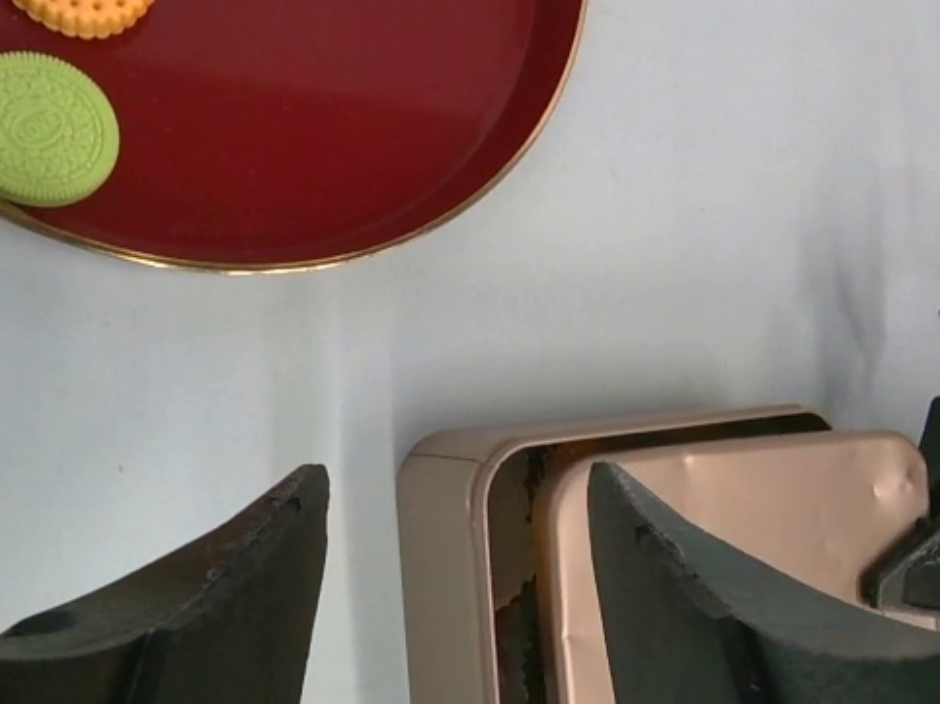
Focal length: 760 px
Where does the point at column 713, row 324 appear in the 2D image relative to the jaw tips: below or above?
Above

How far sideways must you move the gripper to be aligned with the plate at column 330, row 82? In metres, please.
0.046 m left

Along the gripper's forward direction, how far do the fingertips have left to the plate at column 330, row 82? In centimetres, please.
Approximately 17.9 cm

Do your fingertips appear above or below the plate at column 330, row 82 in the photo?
Below

